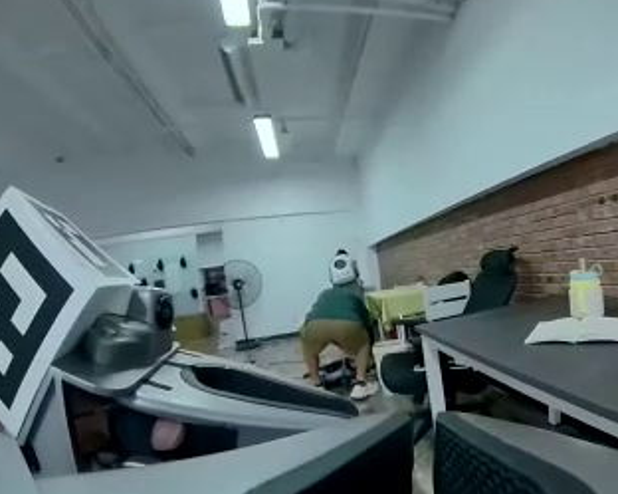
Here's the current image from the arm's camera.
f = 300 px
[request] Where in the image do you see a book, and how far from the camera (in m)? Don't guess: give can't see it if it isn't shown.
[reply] (x=577, y=332), 0.57 m
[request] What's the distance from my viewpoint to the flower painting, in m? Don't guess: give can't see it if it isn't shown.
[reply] can't see it
